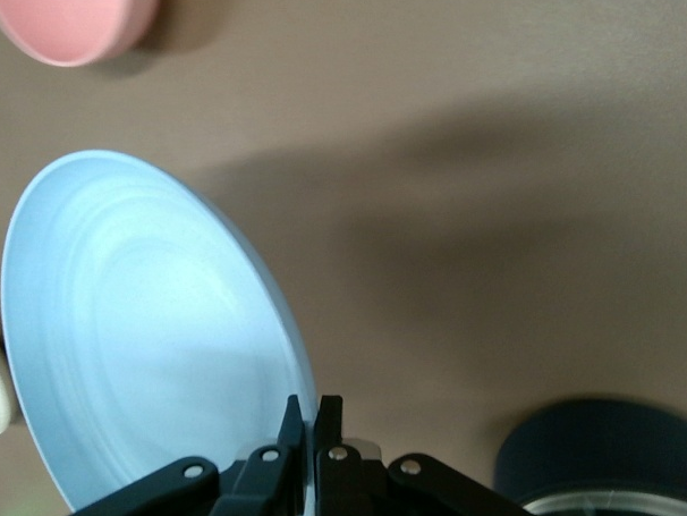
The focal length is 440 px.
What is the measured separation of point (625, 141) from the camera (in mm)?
244

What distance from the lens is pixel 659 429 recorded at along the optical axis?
259 mm

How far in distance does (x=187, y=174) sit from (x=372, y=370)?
22.3cm

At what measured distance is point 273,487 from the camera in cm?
10.1

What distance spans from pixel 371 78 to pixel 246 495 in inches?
10.11

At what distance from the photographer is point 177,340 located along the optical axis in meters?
0.214

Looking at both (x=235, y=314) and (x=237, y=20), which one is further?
(x=237, y=20)

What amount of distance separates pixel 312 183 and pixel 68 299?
0.173 m

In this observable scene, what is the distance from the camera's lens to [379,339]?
1.127 ft

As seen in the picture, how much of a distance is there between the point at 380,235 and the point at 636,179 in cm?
15.9

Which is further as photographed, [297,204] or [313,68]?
[297,204]

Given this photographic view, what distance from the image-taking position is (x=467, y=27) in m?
0.255

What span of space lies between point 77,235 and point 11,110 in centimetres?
31.0

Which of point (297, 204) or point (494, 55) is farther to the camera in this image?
point (297, 204)

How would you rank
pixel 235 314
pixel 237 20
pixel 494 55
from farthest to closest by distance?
pixel 237 20 → pixel 494 55 → pixel 235 314

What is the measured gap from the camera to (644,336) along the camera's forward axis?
272mm

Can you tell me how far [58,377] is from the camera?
239 millimetres

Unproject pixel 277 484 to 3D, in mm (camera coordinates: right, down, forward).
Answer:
(-16, 54, 103)

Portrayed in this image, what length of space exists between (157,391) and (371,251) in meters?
0.169

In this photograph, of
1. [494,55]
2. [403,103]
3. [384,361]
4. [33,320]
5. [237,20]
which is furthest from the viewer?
[384,361]

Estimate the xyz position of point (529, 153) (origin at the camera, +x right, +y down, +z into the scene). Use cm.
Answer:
(11.3, -6.3, 26.4)

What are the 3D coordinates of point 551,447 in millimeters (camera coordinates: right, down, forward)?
(128, 117, 267)

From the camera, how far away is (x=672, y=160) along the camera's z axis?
0.238 meters
